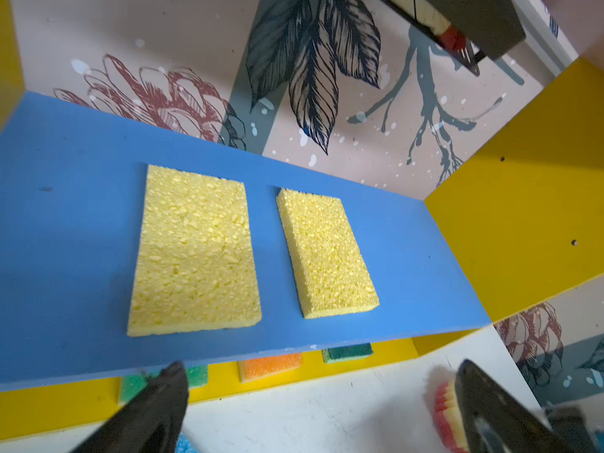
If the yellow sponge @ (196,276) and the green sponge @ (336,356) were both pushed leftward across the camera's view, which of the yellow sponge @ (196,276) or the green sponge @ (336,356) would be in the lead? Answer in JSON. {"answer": "the yellow sponge"}
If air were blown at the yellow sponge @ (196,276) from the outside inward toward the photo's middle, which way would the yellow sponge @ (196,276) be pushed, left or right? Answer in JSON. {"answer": "right"}
